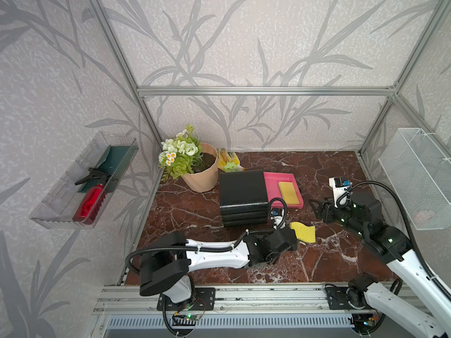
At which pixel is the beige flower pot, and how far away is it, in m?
(202, 180), 0.943 m
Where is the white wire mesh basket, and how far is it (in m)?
(438, 198), 0.620 m
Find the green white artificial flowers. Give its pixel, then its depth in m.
(179, 154), 0.813 m
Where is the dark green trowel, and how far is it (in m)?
(112, 163), 0.741 m
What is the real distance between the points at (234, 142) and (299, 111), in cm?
41.1
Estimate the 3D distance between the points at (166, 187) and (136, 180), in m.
0.142
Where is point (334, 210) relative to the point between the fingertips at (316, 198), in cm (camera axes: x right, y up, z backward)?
2.7, -2.4, 9.5
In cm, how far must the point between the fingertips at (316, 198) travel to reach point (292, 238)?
19.4
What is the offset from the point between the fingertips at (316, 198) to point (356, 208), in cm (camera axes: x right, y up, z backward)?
4.6, 0.1, 19.1
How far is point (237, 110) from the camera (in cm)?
106.4
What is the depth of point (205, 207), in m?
0.996
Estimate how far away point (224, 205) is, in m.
0.794
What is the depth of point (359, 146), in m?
1.249
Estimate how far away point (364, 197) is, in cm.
53.8
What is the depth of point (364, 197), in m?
0.533
